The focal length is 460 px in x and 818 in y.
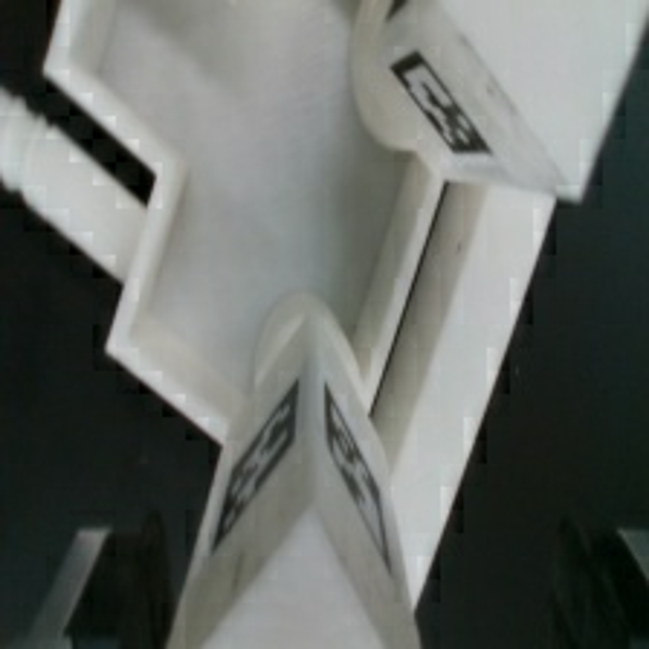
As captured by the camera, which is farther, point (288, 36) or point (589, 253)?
point (589, 253)

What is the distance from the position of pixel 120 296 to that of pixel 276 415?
7.8 cm

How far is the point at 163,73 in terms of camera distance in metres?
0.147

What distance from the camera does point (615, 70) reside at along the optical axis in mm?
74

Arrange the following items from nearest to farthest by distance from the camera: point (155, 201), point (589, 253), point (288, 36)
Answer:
point (155, 201)
point (288, 36)
point (589, 253)

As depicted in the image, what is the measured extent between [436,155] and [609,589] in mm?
79

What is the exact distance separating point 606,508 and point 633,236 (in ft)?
0.209

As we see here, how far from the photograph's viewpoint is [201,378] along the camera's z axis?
5.78 inches

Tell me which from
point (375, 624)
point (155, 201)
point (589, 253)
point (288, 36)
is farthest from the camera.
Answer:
point (589, 253)

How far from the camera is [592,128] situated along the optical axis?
0.075m

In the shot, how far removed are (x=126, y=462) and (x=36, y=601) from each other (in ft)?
0.136

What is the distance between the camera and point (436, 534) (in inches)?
5.98

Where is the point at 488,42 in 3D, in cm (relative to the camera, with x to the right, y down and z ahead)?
(2.5, -2.4, 7.1)

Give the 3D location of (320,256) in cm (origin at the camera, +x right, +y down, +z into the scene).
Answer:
(-0.3, -1.2, 16.0)

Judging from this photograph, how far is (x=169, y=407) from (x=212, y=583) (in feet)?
0.295

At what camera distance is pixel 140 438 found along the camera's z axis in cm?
15.8

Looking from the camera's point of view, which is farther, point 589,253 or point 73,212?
point 589,253

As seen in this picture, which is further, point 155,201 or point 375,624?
point 155,201

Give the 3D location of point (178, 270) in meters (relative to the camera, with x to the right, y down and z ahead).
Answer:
(-0.051, -0.009, 0.154)

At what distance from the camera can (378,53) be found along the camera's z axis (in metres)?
0.120

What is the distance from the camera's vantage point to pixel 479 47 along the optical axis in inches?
2.80

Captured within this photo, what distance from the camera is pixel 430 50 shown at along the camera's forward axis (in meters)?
0.087

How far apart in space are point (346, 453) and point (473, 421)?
0.222 ft
